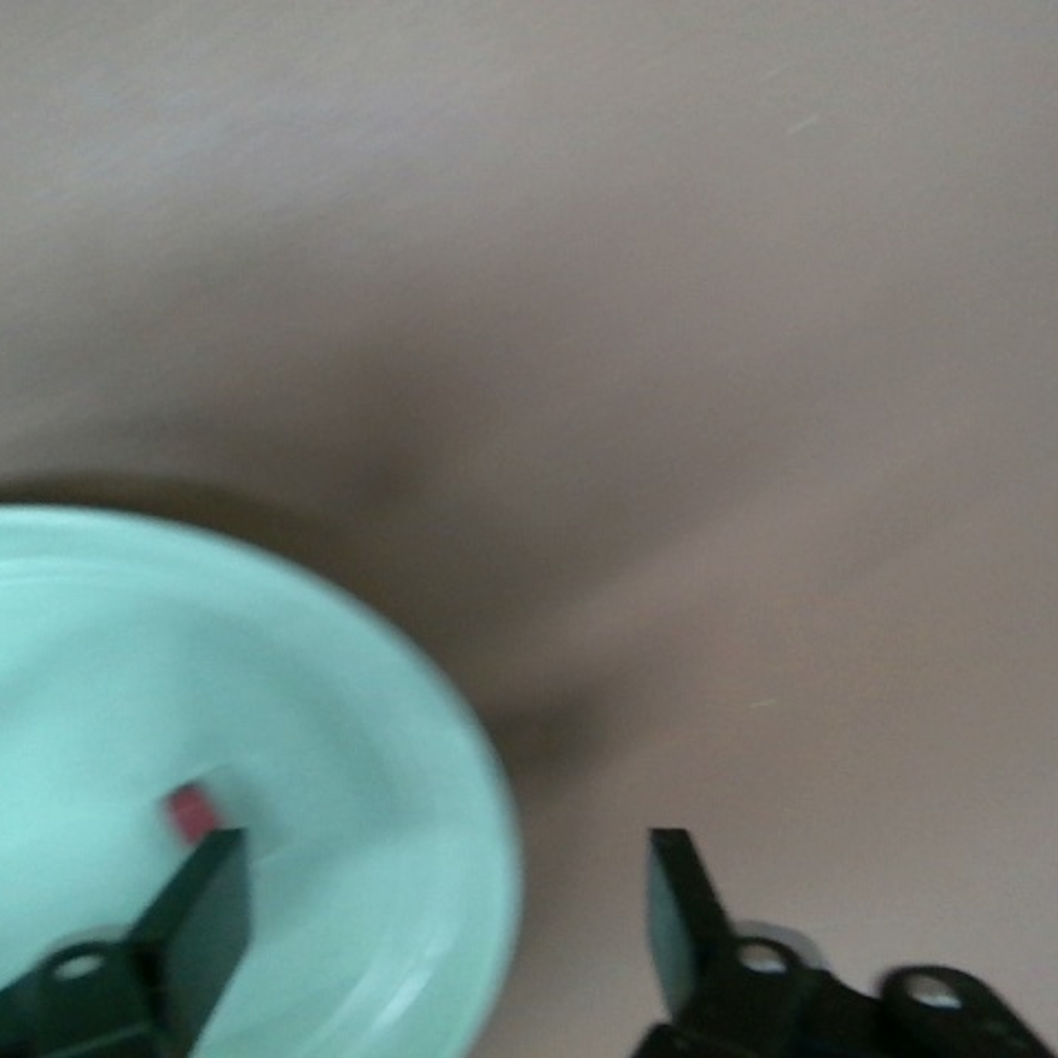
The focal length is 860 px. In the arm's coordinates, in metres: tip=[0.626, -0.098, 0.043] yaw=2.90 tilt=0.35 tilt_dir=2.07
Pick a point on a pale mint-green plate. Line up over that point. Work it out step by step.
Pale mint-green plate: at (14, 673)
Where the gripper would land: (420, 760)
Gap right in the picture ≈ -0.081 m
Gap up in the picture ≈ 0.032 m
Picture right, in the arm's axes = (cos(yaw), sin(yaw)) = (cos(2.90), sin(2.90)) = (-0.971, 0.239)
Picture up, in the arm's axes = (-sin(yaw), cos(yaw)) = (-0.239, -0.971)
Move = gap right * picture right + gap up * picture up = -0.081 * (-0.971, 0.239) + 0.032 * (-0.239, -0.971) = (0.071, -0.050) m
Target = tip + move = (0.626, -0.098) + (0.071, -0.050) = (0.697, -0.148) m
Distance to move = sqrt(0.071^2 + (-0.050)^2) = 0.087 m
Lined up already (within 0.02 m)? 0.087 >= 0.02, so no
